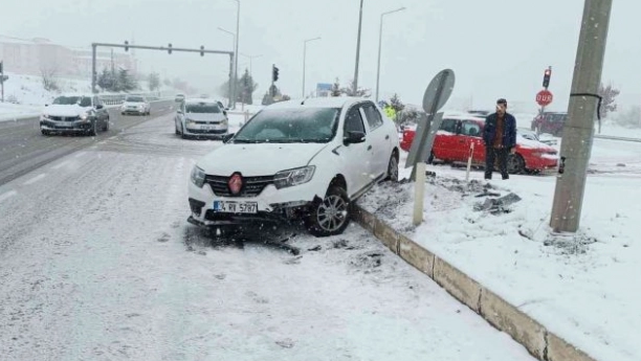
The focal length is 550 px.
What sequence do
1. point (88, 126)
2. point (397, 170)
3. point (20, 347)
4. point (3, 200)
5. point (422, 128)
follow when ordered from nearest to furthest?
point (20, 347), point (422, 128), point (3, 200), point (397, 170), point (88, 126)

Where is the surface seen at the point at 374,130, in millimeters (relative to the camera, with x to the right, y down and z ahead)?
(835, -779, 8460)

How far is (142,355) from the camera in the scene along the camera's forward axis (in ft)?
11.7

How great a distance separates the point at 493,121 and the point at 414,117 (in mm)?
25697

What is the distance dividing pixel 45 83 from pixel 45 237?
220 feet

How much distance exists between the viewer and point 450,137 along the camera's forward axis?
15208 mm

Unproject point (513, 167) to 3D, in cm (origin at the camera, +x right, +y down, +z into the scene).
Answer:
(514, -34, 1460)

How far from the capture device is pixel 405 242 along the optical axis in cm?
584

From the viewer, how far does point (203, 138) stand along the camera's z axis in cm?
2100

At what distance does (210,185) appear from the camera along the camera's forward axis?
249 inches

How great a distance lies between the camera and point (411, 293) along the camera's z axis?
15.9ft

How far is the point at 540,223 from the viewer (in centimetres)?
547

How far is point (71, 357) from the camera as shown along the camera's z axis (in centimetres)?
348

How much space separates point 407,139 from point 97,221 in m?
11.5

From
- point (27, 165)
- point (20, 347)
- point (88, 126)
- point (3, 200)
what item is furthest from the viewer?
point (88, 126)

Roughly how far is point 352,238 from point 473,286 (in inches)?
90.4

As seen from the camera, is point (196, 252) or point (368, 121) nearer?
point (196, 252)

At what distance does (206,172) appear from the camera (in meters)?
6.40

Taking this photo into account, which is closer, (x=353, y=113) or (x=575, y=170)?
(x=575, y=170)

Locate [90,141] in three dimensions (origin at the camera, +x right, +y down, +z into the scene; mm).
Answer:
(-7444, -1255, 17532)

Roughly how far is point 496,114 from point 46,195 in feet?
25.5

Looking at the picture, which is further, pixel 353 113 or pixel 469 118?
pixel 469 118

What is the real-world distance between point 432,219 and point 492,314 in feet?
7.33
